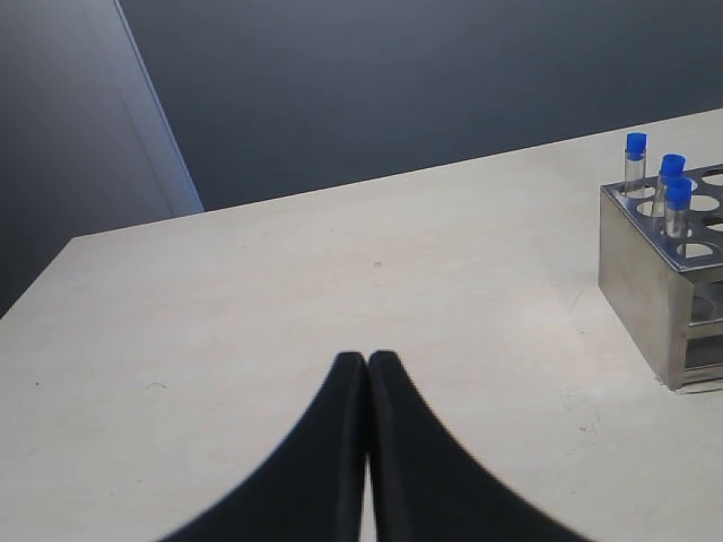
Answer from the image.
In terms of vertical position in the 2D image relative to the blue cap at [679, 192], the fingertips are further down.
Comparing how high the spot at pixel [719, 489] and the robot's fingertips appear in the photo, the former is lower.
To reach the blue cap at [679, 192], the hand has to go right.
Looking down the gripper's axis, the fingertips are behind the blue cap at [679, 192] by 20.5cm.
